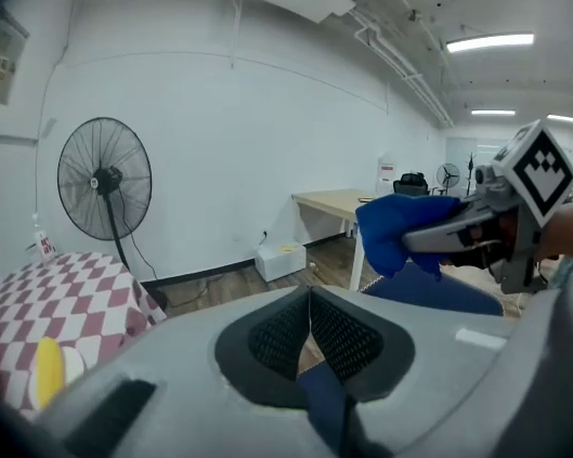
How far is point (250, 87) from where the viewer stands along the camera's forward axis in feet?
3.885

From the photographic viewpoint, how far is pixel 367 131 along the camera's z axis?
2.013 metres

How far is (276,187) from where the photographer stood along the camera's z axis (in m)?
1.678

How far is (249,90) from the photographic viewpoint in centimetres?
119.3

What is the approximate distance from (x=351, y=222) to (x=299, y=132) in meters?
1.496

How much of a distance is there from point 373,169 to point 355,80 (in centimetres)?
142.7

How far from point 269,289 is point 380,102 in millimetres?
3197

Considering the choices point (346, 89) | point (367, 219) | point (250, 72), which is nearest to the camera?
point (367, 219)

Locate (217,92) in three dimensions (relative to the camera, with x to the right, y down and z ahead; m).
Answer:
(-0.647, -1.146, 1.090)

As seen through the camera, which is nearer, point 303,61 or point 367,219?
point 367,219

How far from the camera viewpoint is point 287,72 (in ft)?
4.090

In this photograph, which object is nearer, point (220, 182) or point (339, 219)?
point (220, 182)

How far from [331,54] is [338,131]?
108.2 cm

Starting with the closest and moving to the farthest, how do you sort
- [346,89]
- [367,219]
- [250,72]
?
[367,219], [250,72], [346,89]

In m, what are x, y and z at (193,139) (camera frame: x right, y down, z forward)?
(-0.806, -0.720, 1.171)

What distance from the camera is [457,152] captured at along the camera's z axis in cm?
321.4

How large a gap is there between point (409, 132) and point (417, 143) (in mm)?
549

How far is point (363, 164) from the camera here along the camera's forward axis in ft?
7.131

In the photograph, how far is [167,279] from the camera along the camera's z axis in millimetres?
1454

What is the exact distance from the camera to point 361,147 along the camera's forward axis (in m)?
2.044

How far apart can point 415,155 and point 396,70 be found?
7.059 ft

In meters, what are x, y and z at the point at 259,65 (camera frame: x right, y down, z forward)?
(-0.324, -1.549, 1.118)

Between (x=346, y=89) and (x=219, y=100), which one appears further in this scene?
(x=346, y=89)
